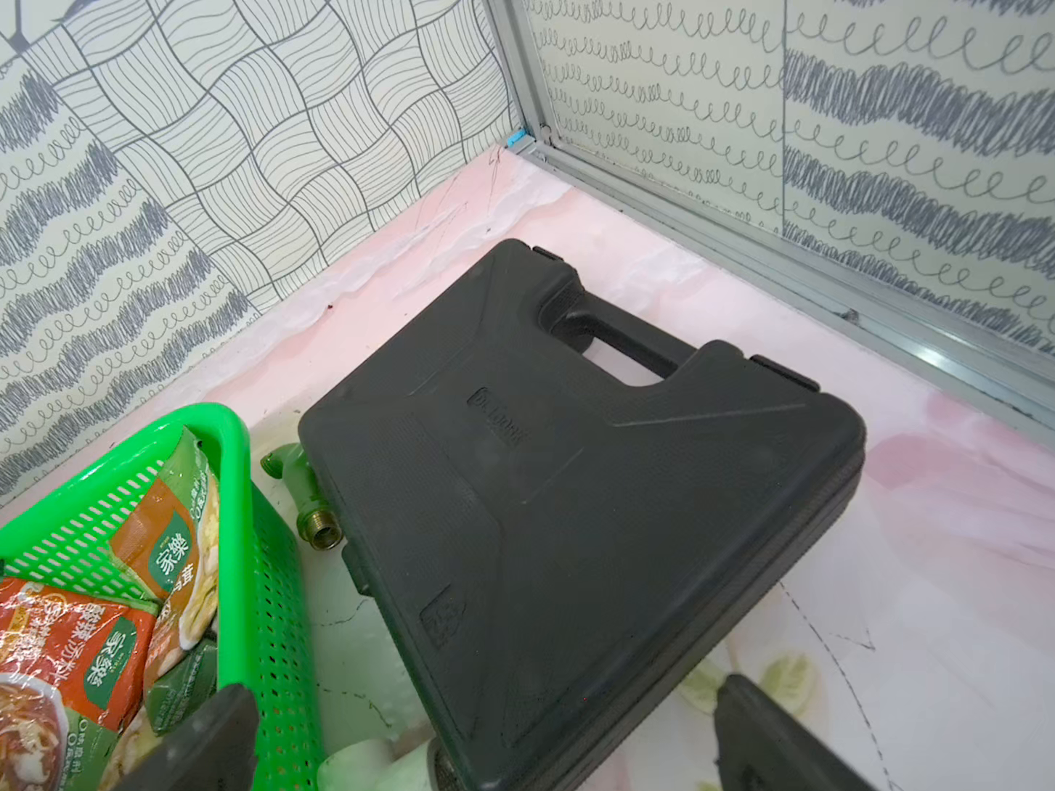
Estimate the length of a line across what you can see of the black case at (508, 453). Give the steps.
Physical span ≈ 22.9 cm
Edges: (390, 339), (710, 650)
Apparent span = √((710 - 390)² + (650 - 339)²) = 446 px
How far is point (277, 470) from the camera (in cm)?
37.1
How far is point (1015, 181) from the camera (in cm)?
22.5
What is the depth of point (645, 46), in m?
0.383
